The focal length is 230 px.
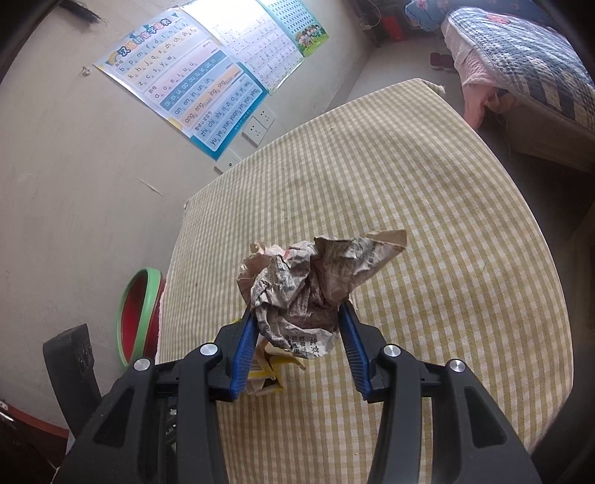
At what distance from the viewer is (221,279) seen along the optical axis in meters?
0.299

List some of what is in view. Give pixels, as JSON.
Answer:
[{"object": "carton", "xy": [265, 375]}, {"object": "bin", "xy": [139, 316]}]

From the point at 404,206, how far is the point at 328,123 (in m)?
0.210

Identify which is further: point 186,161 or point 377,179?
point 186,161

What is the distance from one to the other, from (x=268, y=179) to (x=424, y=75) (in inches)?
52.69

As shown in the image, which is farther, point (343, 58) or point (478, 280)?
point (343, 58)

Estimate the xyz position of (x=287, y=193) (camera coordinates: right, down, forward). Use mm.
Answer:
(-13, -76, 295)

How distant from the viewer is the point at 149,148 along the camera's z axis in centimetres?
51.6

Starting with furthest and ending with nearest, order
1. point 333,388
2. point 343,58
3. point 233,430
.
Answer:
point 343,58, point 233,430, point 333,388

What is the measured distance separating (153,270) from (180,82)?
1.959 ft

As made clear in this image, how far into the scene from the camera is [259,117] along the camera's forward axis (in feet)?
2.560

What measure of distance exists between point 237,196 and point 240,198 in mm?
16

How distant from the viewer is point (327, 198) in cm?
25.1

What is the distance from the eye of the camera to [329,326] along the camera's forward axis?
107 mm

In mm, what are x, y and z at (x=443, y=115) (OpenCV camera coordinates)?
(177, -164, 200)

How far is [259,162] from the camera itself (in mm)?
383

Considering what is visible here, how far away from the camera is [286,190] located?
29.9cm

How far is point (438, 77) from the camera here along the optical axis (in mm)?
818
